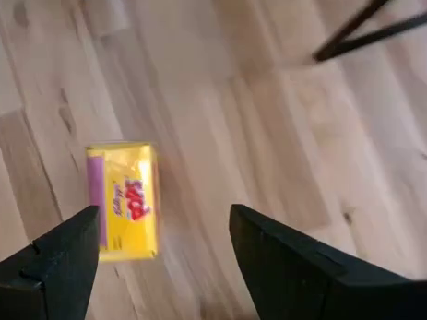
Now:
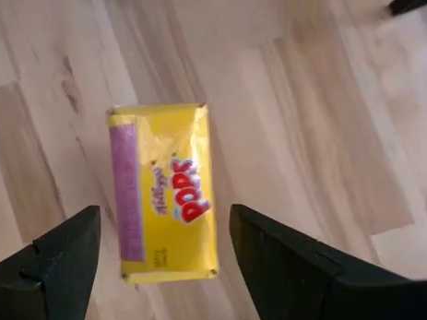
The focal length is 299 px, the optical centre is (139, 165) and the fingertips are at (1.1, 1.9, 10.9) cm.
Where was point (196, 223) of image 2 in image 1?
[141, 221]
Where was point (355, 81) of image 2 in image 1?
[289, 113]
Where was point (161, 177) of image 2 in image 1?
[118, 191]
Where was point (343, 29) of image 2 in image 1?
[280, 73]
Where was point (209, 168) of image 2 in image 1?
[152, 184]
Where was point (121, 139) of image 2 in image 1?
[93, 166]
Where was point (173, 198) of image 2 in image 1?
[126, 205]
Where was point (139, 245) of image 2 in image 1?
[104, 236]
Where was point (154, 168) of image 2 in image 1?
[114, 185]
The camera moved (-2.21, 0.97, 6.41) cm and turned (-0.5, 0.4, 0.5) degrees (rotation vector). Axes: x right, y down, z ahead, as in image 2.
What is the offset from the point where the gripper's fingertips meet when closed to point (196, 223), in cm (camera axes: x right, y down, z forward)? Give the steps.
Match in image 1: (141, 221)
Lens distortion: small
With the camera's turn undone = (141, 221) rotated by (0.5, -0.4, -0.5) degrees = (139, 218)
Parallax in x = 139 − 196 = -57 px
Pixels from centre = 139 − 139 = 0 px
Depth = (focal length × move right − pixels from centre × move ahead) / parallax = (299 × (-2.21) − 0 × 6.41) / (-57) = (-660.79 − 0) / (-57) = -660.79 / (-57) = 11.6 cm
Right of the camera = (x − centre x) × depth / focal length = (196 − 139) × 11.6 / 299 = 2.2 cm
Down from the camera = (y − centre y) × depth / focal length = (223 − 165) × 11.6 / 299 = 2.3 cm
Offset = (right, down, depth) − fingertips = (2.2, 2.3, 11.6) − (1.1, 1.9, 10.9) = (1.1, 0.4, 0.7) cm
Between the fingers? yes
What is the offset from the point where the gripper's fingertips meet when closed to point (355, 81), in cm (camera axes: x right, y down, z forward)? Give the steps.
Match in image 1: (289, 113)
Lens distortion: small
With the camera's turn undone = (289, 113) rotated by (0.5, -0.4, -0.5) degrees = (286, 109)
Parallax in x = 286 − 355 = -69 px
Pixels from centre = 286 − 139 = 147 px
Depth = (focal length × move right − pixels from centre × move ahead) / parallax = (299 × (-2.21) − 147 × 6.41) / (-69) = (-660.79 − 942.27) / (-69) = -1603.06 / (-69) = 23.2 cm
Right of the camera ≈ 16.9 cm
Down from the camera ≈ -6.6 cm
Offset = (right, down, depth) − fingertips = (16.9, -6.6, 23.2) − (1.1, 1.9, 10.9) = (15.8, -8.5, 12.3) cm
Between the fingers? no
